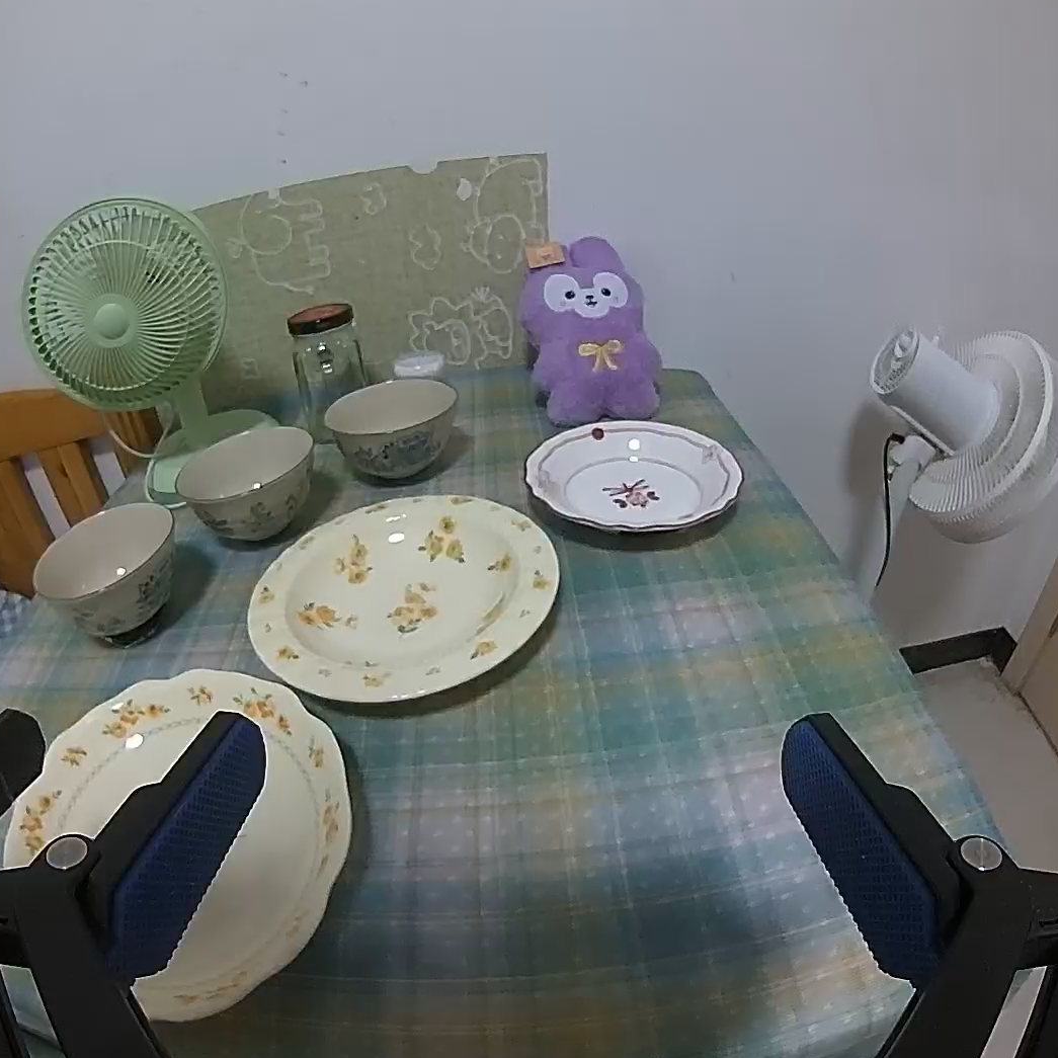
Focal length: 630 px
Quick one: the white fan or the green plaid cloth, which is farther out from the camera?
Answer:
The white fan
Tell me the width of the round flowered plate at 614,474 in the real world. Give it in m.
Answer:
Approx. 0.173 m
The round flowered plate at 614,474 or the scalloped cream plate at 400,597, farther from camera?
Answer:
The round flowered plate
